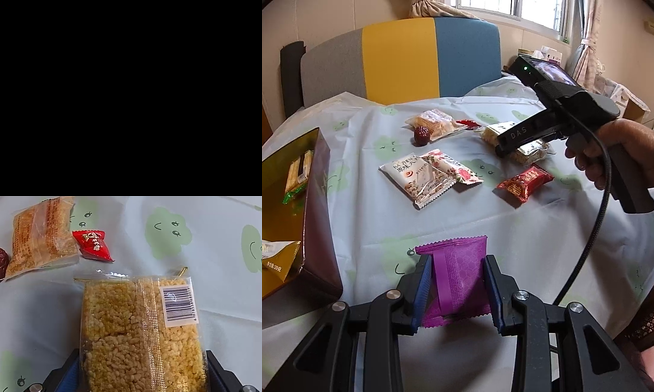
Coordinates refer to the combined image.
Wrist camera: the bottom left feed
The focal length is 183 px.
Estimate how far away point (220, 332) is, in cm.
12.3
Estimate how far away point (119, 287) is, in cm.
10.9
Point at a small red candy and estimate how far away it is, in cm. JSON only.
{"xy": [93, 245], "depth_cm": 13.7}
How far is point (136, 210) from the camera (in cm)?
16.6
